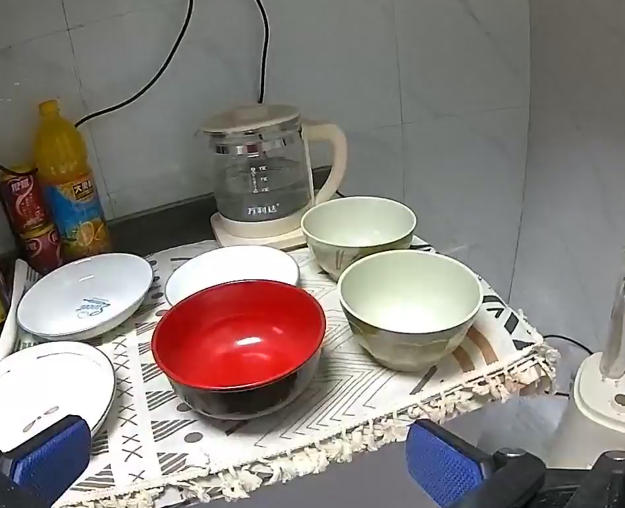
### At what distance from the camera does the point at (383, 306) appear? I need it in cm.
57.6 centimetres

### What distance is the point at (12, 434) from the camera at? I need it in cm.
43.1 centimetres

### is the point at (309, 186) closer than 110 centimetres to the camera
yes

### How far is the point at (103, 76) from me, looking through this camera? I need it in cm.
71.0 centimetres

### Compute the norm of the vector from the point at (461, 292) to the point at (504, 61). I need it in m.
0.761 metres

